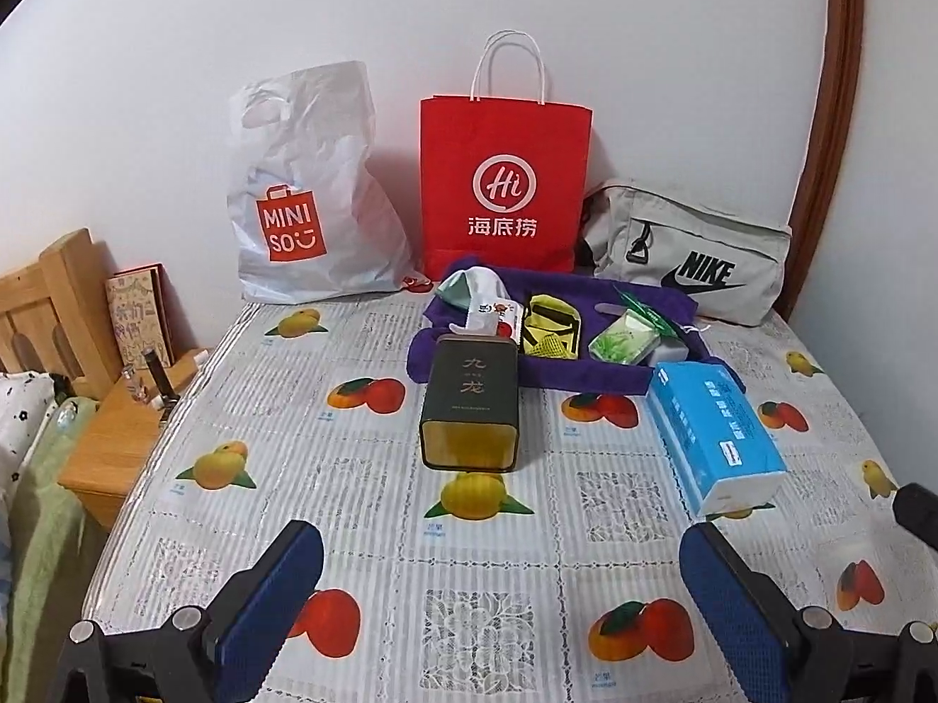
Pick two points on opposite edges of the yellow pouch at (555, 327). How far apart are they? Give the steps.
Actual span ≈ 7.2 cm
Endpoints: (523, 324), (580, 330)
Span in pixels = √((580 - 523)² + (330 - 324)²) = 57 px
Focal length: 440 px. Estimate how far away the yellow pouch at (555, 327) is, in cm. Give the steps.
Distance = focal length × actual span / span in pixels = 440 × 7.2 / 57 = 55.6 cm
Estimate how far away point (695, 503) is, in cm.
35.5
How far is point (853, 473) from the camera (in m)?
0.40
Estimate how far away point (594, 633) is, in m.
0.28
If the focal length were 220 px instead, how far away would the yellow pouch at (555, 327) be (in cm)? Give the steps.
Distance = focal length × actual span / span in pixels = 220 × 7.2 / 57 = 27.8 cm
